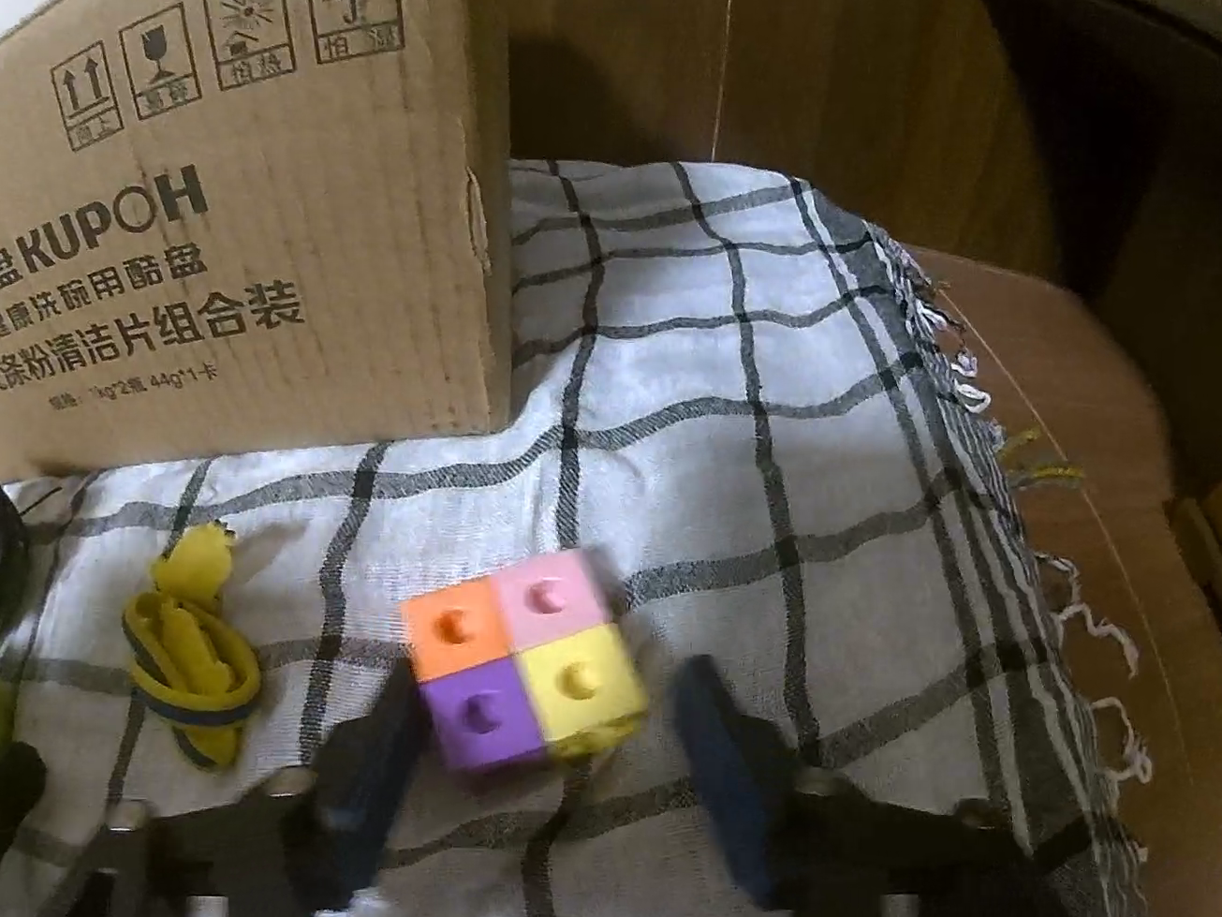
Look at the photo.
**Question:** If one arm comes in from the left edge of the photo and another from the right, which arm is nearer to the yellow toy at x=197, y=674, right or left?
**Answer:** Left

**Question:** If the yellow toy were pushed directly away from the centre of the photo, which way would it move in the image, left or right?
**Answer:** Left

